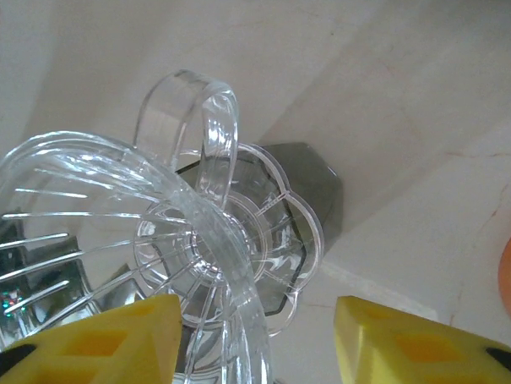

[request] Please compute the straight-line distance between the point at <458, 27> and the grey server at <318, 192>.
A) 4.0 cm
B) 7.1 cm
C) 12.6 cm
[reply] C
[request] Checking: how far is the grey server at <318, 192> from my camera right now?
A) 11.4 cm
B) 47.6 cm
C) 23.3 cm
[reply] C
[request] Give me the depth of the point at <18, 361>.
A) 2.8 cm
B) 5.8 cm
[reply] B
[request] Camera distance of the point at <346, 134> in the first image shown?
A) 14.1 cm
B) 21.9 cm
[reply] B
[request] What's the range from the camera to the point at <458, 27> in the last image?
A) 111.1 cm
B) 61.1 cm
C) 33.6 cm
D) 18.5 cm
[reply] D
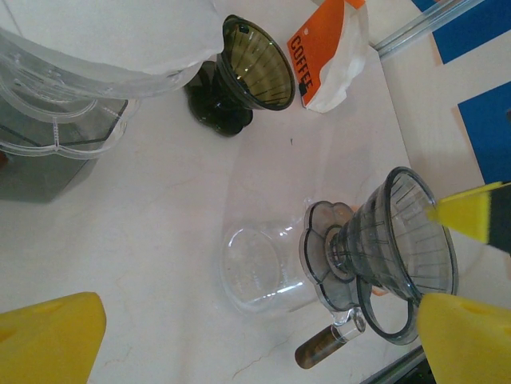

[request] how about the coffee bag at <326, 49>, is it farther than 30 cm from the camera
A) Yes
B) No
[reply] A
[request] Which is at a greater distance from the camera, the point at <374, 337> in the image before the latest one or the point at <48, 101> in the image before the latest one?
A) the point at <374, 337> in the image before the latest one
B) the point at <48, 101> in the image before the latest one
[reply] B
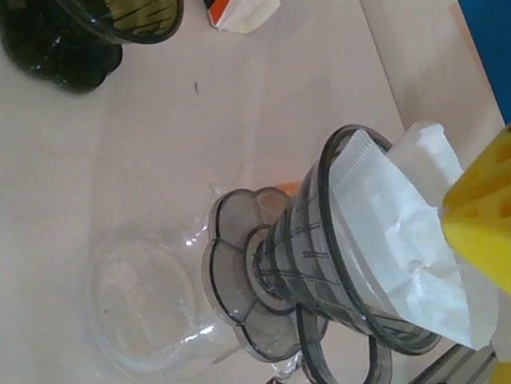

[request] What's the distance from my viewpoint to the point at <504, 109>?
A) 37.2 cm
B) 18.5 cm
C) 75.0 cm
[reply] C
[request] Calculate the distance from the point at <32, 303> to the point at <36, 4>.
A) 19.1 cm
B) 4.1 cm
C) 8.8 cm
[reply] A
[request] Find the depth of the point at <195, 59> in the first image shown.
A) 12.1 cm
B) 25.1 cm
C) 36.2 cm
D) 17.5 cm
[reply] B
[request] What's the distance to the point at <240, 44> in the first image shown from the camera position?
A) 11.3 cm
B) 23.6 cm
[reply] B
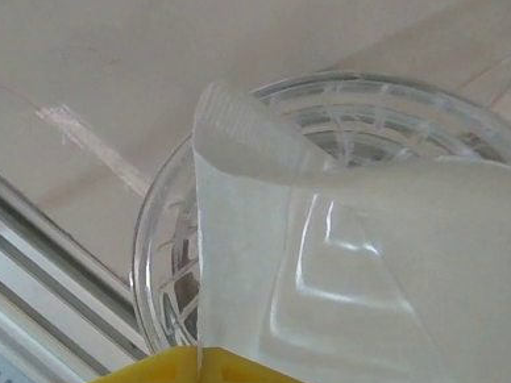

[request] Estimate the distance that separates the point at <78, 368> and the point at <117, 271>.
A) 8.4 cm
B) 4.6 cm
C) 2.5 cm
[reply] A
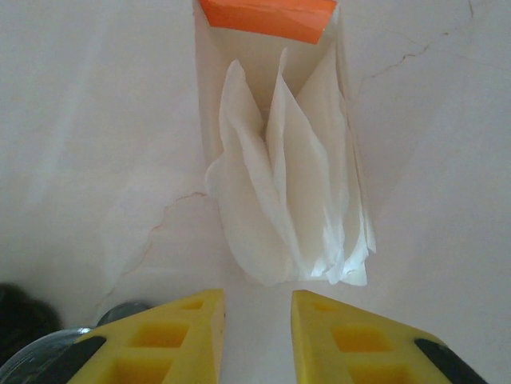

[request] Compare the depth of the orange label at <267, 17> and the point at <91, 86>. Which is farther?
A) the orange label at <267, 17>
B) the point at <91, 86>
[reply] B
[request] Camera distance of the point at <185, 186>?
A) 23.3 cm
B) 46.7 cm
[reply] A
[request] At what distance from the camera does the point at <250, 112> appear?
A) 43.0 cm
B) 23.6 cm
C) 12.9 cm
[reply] C
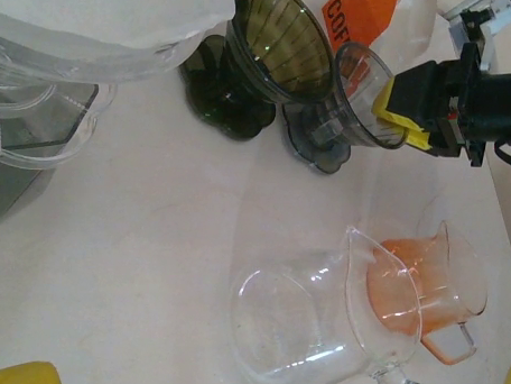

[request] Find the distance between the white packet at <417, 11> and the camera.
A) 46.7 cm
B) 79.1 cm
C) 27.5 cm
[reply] A
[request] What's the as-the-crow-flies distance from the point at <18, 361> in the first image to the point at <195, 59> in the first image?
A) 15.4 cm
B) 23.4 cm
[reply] B
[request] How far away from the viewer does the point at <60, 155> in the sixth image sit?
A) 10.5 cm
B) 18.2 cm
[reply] B
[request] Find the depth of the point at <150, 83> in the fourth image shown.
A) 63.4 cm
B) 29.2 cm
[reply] B
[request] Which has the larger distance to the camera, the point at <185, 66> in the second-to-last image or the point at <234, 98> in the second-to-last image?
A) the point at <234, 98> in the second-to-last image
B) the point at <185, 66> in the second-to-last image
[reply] B
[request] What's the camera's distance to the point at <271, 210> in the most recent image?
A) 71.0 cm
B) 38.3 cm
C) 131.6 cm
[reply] B
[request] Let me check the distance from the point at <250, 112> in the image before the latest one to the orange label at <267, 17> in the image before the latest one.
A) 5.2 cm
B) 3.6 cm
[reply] B
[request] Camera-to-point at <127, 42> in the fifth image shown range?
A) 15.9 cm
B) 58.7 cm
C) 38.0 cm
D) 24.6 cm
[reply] D
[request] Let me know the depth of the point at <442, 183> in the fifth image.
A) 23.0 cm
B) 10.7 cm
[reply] A
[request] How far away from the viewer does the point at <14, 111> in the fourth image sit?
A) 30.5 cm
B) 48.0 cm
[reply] A
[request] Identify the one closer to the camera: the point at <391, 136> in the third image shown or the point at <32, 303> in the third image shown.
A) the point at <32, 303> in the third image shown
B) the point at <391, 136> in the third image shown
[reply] A
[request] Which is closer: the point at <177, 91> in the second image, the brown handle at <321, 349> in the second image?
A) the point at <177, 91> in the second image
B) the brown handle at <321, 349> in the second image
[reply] B
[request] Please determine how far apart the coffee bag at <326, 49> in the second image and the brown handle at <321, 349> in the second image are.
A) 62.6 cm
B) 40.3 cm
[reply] B
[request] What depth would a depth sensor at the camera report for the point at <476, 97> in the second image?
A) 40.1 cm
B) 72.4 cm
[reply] B
